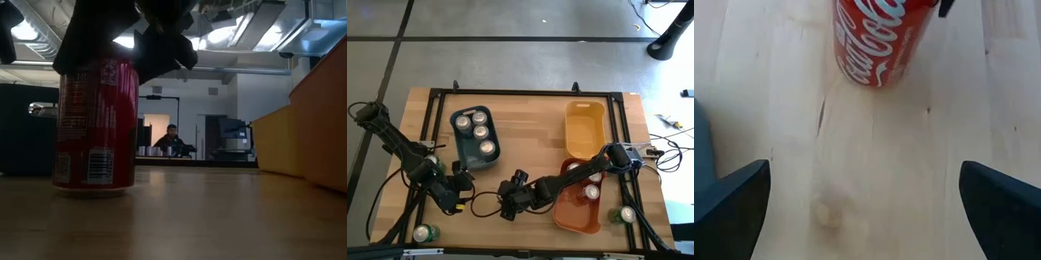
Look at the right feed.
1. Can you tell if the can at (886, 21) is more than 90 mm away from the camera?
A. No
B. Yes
B
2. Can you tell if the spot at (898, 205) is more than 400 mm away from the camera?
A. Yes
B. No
B
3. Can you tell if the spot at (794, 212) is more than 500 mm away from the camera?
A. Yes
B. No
B
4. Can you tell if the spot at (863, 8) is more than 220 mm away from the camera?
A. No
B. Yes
A
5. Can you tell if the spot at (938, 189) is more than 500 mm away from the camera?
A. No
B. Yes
A
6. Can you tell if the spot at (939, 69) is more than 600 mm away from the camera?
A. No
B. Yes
A
